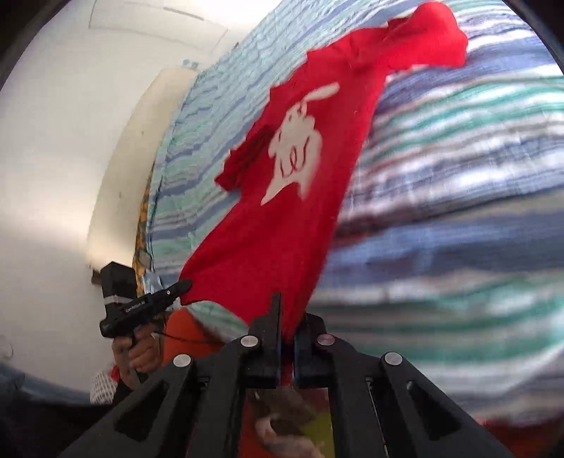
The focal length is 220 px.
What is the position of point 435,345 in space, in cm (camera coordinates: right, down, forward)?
(9.7, 6.7, 10.2)

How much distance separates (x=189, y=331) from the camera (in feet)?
1.487

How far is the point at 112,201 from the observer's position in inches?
35.64

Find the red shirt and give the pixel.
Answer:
(282, 225)

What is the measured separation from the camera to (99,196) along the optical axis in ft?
2.825

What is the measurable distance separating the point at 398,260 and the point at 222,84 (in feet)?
4.266

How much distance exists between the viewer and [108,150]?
2.940 ft

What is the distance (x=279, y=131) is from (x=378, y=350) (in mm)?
359

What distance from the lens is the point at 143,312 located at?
0.822 ft

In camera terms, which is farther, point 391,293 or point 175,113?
point 175,113

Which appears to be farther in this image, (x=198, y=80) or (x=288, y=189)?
(x=198, y=80)

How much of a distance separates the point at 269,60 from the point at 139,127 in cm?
100.0

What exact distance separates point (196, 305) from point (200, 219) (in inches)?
11.75

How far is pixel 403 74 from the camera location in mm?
163

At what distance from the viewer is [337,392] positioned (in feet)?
0.173

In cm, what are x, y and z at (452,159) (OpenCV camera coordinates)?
(13.5, -6.5, 12.4)

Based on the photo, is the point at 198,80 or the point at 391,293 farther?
the point at 198,80

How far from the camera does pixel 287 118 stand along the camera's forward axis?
339 millimetres
